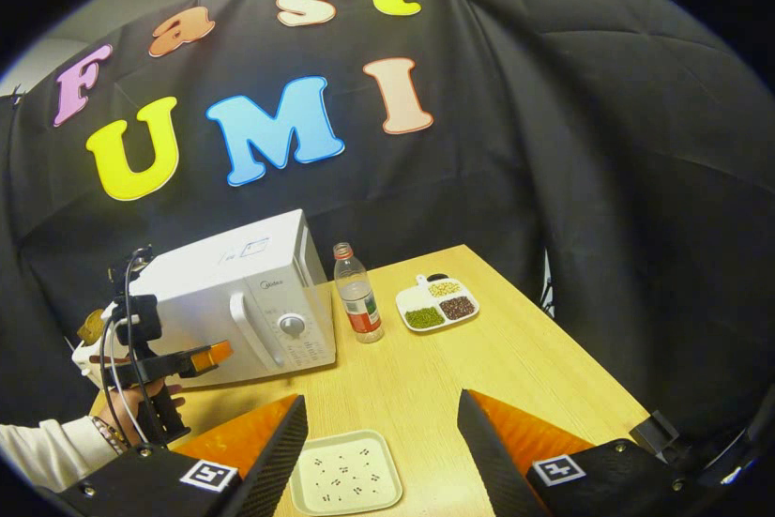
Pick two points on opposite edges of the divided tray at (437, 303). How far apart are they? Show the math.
True size ≈ 16.1 cm
Edges: (399, 312), (468, 289)
Apparent size = √((468 − 399)² + (312 − 289)²) = 73 px
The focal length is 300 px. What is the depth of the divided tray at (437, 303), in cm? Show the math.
Depth = focal length × true size / apparent size = 300 × 16.1 / 73 = 66.2 cm
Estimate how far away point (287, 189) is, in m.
0.690
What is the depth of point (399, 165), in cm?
72.2
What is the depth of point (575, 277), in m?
0.703
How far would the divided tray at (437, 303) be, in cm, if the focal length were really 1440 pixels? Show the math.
Depth = focal length × true size / apparent size = 1440 × 16.1 / 73 = 317.6 cm
